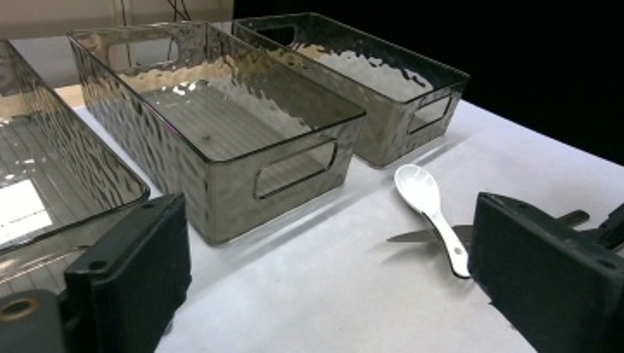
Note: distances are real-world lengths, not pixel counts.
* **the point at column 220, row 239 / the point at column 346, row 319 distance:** 10.4 centimetres
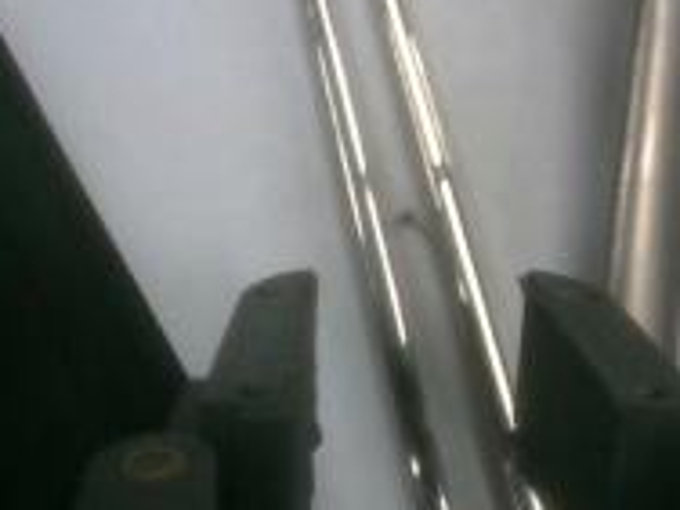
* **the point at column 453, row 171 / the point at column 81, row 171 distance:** 6.4 centimetres
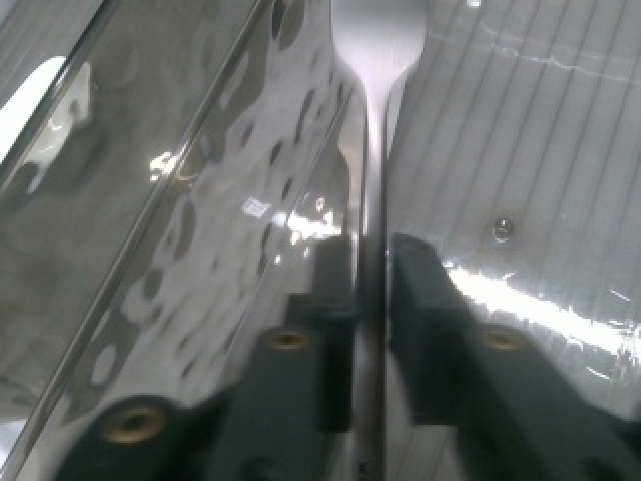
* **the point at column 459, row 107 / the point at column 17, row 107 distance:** 18.8 centimetres
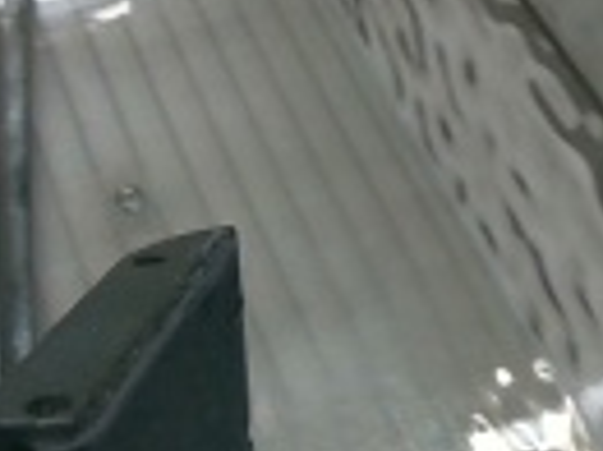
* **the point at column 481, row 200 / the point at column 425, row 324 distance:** 3.2 centimetres
